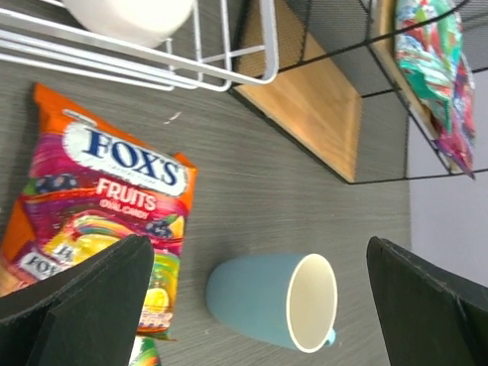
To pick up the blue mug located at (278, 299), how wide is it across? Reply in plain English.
About 2.9 inches.
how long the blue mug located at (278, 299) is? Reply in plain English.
4.7 inches, roughly.
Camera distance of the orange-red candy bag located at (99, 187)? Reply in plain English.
The depth is 9.9 inches.
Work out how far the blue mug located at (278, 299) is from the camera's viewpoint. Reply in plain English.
Looks like 12.0 inches.
